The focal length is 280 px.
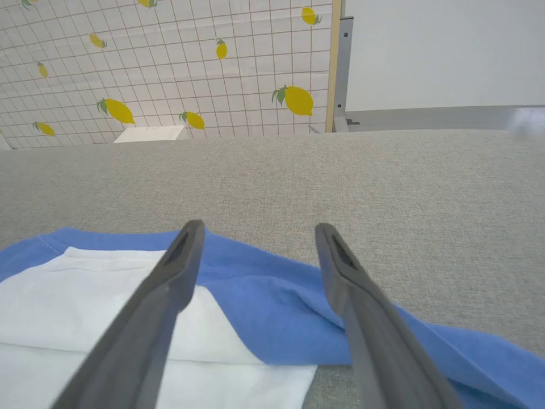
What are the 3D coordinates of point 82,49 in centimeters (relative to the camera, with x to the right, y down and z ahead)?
(-54.5, -44.8, 74.3)

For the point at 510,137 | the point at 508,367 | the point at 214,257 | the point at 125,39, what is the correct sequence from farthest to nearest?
the point at 125,39
the point at 510,137
the point at 214,257
the point at 508,367

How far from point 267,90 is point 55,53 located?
64.0 centimetres

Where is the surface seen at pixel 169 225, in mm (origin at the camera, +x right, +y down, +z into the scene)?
(-94, 19, 248)

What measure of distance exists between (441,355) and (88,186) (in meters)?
0.35

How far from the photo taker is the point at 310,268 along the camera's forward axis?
0.19 meters

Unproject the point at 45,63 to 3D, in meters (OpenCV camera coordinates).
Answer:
(-0.695, -0.432, 0.777)

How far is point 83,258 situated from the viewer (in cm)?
22.0

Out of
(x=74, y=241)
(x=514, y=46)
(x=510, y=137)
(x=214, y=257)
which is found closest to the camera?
(x=214, y=257)

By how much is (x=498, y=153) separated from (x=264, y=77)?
60.4 centimetres

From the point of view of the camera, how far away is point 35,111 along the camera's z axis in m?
0.90

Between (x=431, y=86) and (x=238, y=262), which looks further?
(x=431, y=86)

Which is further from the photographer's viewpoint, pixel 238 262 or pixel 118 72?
pixel 118 72

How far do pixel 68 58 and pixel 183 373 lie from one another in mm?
978

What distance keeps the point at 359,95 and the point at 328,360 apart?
965mm

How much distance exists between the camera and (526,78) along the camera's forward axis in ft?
2.92

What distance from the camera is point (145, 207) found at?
0.883 feet

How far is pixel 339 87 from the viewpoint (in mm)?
926

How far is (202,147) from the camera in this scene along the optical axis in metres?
0.36

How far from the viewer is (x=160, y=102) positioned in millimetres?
843

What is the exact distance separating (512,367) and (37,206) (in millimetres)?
415

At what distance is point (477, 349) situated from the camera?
15.5cm

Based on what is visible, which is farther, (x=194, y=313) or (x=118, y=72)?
(x=118, y=72)
